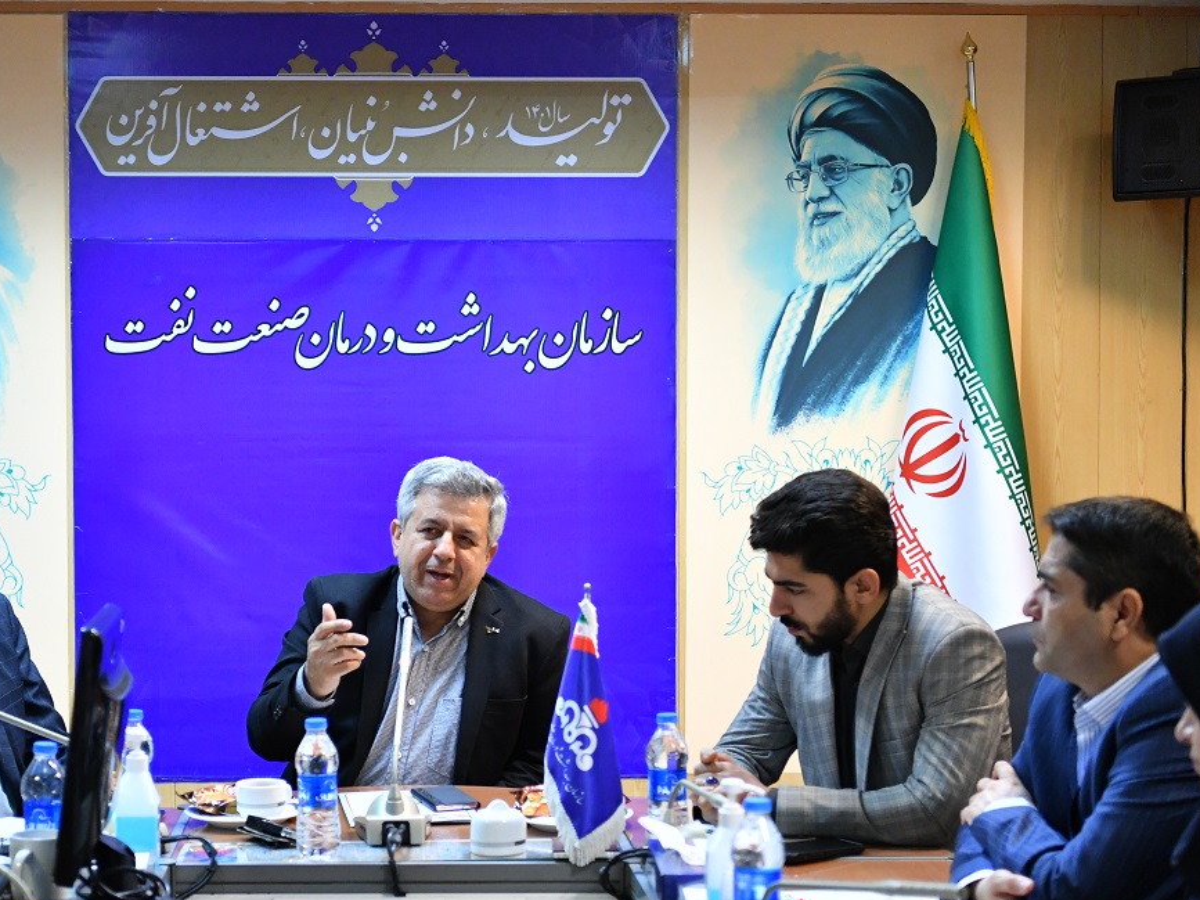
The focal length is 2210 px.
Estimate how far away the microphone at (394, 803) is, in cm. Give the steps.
Opposite edges: (411, 615), (391, 852)
Real size across the line of sight: about 37.1 cm
Apparent size = sqrt((411 - 391)^2 + (852 - 615)^2) = 238 px
Distance from the camera = focal length * real size / apparent size = 2210 * 37.1 / 238 = 344.5 cm
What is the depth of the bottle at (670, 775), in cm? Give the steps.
Opposite edges: (666, 711), (668, 823)
Real size across the line of sight: about 17.5 cm
Apparent size = sqrt((668 - 666)^2 + (823 - 711)^2) = 112 px
Distance from the camera = focal length * real size / apparent size = 2210 * 17.5 / 112 = 345.3 cm
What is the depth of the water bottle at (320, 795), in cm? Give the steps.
Opposite edges: (316, 716), (318, 856)
Real size across the line of sight: about 21.0 cm
Apparent size = sqrt((318 - 316)^2 + (856 - 716)^2) = 140 px
Distance from the camera = focal length * real size / apparent size = 2210 * 21.0 / 140 = 331.5 cm
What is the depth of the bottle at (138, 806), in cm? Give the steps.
Opposite edges: (139, 742), (139, 865)
Real size across the line of sight: about 18.0 cm
Apparent size = 865 - 742 = 123 px
Distance from the camera = focal length * real size / apparent size = 2210 * 18.0 / 123 = 323.4 cm
